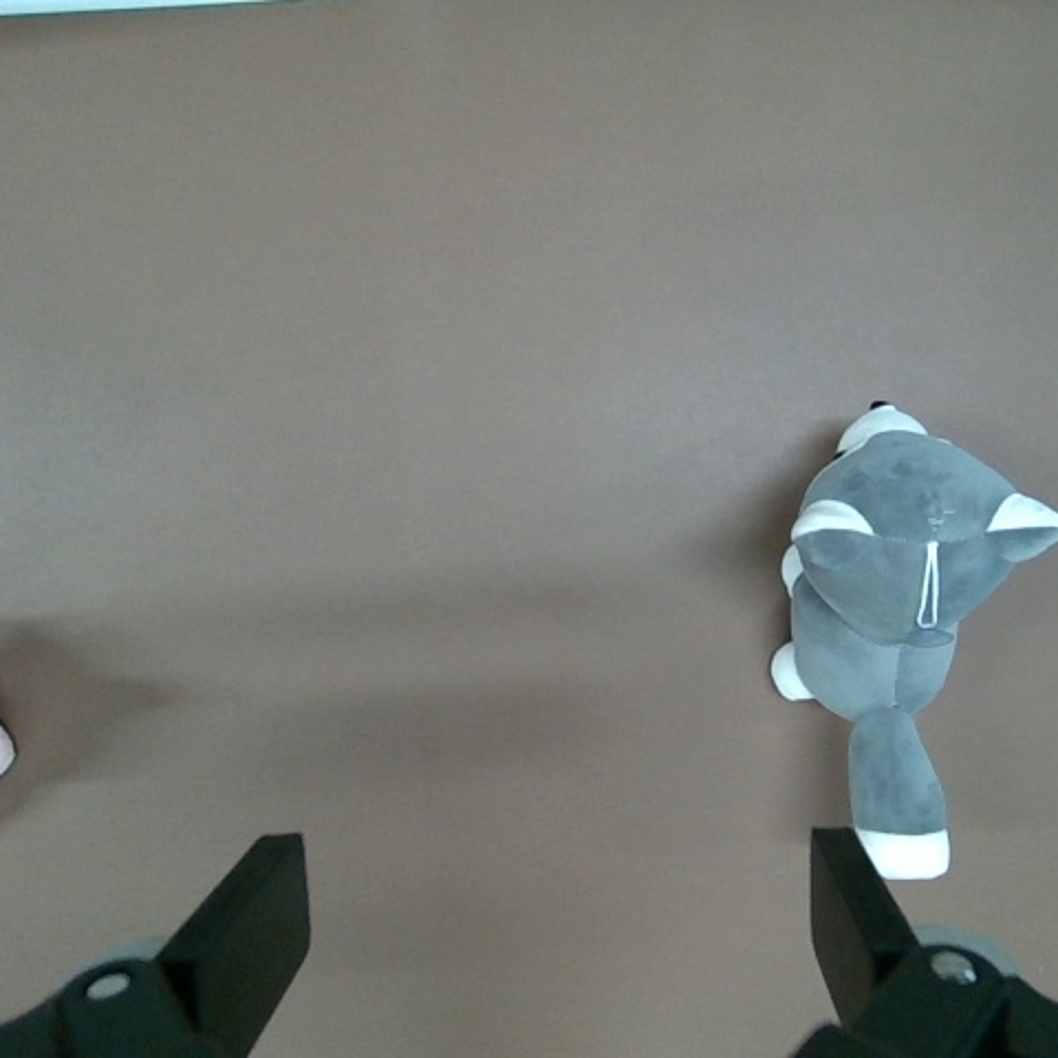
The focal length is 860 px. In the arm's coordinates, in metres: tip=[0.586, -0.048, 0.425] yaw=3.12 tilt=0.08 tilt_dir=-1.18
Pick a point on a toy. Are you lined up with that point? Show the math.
Toy: pixel (911, 530)
Going straight down, the gripper lands at: (615, 593)
Error right in the image ≈ 0.156 m
Error up in the image ≈ 0.048 m
Image right, in the arm's axes = (cos(yaw), sin(yaw)) = (cos(3.12), sin(3.12)) = (-1.000, 0.022)
Image up, in the arm's axes = (-sin(yaw), cos(yaw)) = (-0.022, -1.000)
Move = error right · image right + error up · image up = 0.156 · (-1.000, 0.022) + 0.048 · (-0.022, -1.000) = (-0.157, -0.045) m
Target = tip + move = (0.586, -0.048) + (-0.157, -0.045) = (0.429, -0.093) m
Length of the move = √((-0.157)² + (-0.045)²) = 0.163 m
Lined up (within 0.02 m)? 0.163 ≥ 0.02, so no
